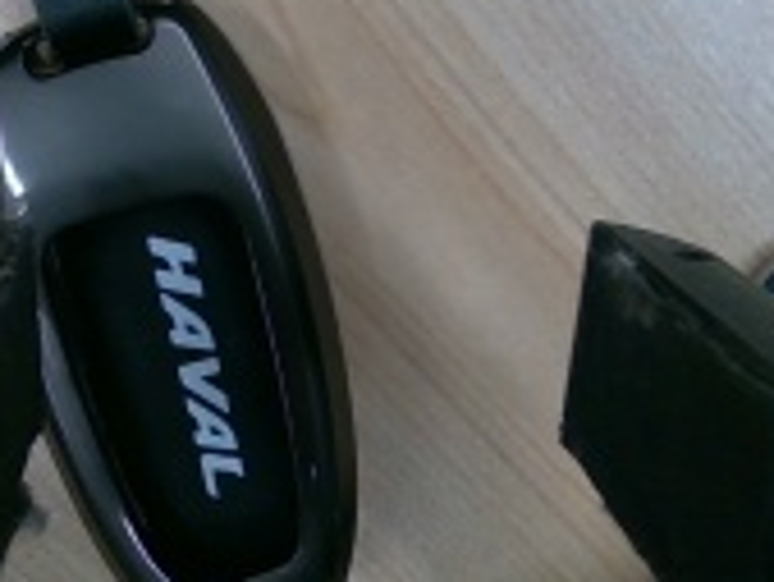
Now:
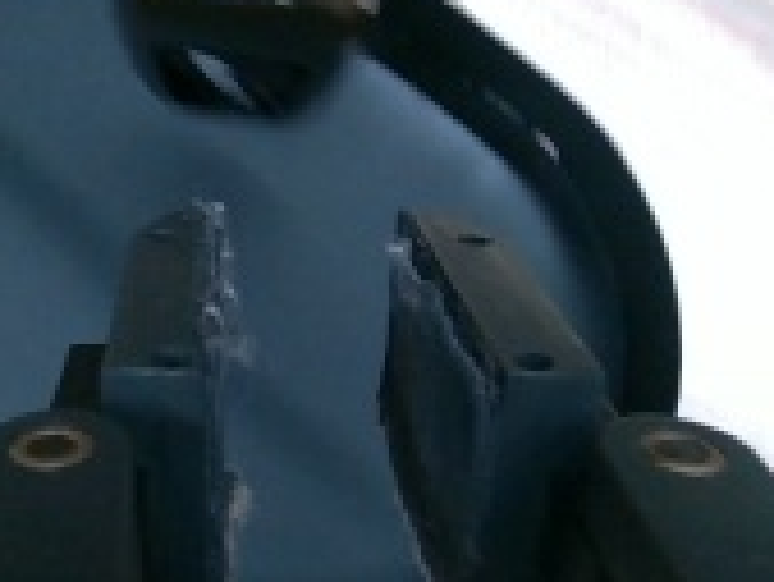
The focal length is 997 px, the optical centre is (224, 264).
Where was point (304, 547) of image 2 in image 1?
out of view
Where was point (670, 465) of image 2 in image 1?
on the gripper
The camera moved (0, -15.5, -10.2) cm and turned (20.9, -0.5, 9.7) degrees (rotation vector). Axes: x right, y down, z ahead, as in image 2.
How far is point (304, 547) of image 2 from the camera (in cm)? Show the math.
Same point in image 1: out of view, so can't triangulate
Depth by eye ≈ 24.3 cm
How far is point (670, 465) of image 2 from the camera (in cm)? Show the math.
Same point in image 1: it moves with the camera, so can't triangulate
Depth by eye ≈ 7.1 cm
